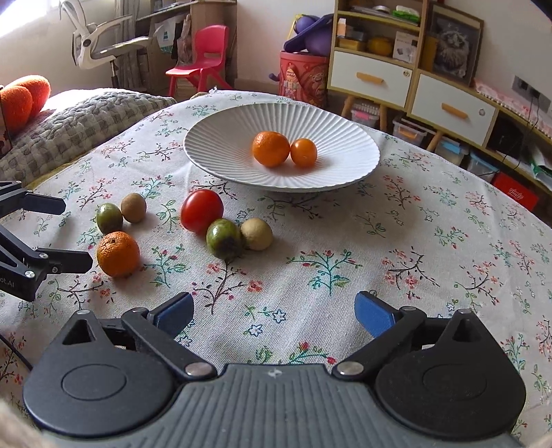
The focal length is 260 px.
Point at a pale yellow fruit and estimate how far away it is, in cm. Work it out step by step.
Pixel: (256, 233)
Edge pixels: (251, 218), (263, 250)
Span in pixels = √((263 − 251)² + (250 − 218)²) = 34 px
Actual span ≈ 2.6 cm
Depth = focal length × actual span ÷ span in pixels = 260 × 2.6 ÷ 34 = 19.9 cm
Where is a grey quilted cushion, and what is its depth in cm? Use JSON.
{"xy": [76, 121], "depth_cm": 31.5}
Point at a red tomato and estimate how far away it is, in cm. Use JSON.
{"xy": [201, 211], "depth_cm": 19.4}
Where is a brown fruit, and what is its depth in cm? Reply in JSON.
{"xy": [134, 207], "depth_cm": 20.7}
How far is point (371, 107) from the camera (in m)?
1.027
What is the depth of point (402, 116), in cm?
98.0
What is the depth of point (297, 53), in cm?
104.4
